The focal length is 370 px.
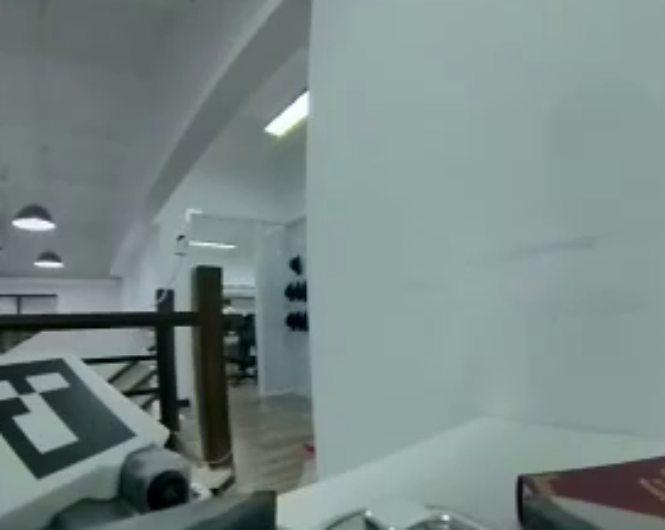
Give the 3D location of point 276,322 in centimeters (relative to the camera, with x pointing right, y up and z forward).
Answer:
(-77.8, -77.4, 502.6)

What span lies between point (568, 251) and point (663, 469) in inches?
14.32

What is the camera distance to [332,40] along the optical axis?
3.617 ft

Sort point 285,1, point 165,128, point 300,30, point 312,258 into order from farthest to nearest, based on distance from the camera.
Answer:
1. point 165,128
2. point 300,30
3. point 285,1
4. point 312,258

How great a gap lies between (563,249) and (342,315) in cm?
57.1

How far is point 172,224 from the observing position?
4570 millimetres

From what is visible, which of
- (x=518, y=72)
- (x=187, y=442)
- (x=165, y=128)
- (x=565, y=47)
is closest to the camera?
(x=565, y=47)

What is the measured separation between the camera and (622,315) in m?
0.418

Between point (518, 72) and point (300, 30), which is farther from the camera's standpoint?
point (300, 30)

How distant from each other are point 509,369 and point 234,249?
15.668 ft

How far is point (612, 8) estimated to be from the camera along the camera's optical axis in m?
0.450

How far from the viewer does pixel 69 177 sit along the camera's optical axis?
4.429 metres

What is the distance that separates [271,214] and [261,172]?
0.589 meters

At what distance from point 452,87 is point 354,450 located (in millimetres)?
876

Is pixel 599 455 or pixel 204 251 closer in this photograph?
pixel 599 455

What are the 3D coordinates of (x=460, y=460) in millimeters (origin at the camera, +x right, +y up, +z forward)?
(157, -244, 404)

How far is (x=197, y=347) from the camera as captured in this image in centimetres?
207.8

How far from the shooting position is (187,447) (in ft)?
7.725

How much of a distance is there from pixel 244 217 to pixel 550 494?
5.035 m

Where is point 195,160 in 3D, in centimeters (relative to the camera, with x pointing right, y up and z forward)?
(-103.7, 79.2, 277.2)

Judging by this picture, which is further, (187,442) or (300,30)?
(187,442)

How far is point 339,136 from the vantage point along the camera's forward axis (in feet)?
3.322

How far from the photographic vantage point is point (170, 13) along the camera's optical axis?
269.5 centimetres
